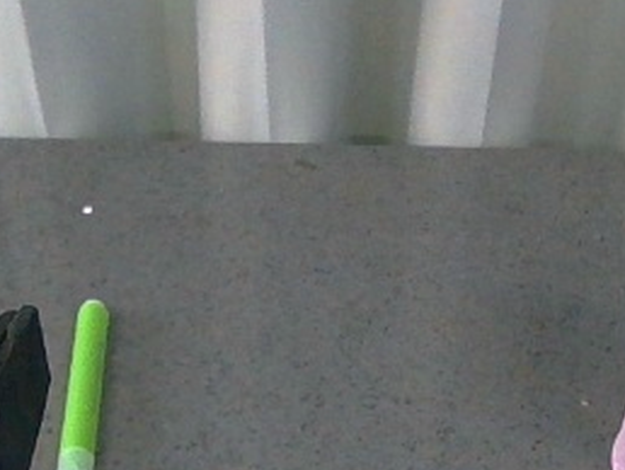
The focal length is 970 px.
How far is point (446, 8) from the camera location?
609mm

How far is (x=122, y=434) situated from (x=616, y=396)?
237 millimetres

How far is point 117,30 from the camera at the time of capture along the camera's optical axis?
0.651m

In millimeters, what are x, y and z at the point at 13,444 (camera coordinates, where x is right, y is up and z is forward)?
(-29, -20, 95)

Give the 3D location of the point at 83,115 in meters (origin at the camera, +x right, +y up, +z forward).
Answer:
(-0.158, 0.083, 0.669)

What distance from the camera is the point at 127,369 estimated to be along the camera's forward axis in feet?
1.587

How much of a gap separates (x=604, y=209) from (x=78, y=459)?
0.360 m

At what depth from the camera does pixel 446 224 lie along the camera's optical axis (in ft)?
1.952

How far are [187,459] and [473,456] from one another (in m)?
0.128

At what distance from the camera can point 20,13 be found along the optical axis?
0.593 meters

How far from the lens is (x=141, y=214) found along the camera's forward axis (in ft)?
1.952

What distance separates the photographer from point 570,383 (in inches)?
19.08

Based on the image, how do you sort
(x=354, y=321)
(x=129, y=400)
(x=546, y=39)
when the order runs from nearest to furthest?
1. (x=129, y=400)
2. (x=354, y=321)
3. (x=546, y=39)

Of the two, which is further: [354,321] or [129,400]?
[354,321]

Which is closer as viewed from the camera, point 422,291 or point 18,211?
point 422,291

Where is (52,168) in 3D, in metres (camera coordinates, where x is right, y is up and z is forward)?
(-0.170, 0.044, 0.634)

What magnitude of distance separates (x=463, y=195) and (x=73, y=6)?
0.280 m

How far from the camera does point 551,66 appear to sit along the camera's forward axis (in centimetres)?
65.9

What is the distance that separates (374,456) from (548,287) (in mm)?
164

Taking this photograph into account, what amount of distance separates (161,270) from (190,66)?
0.569 ft

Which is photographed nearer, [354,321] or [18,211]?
[354,321]

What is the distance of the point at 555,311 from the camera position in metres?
0.530

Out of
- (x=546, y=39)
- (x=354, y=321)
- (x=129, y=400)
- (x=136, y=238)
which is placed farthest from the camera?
(x=546, y=39)
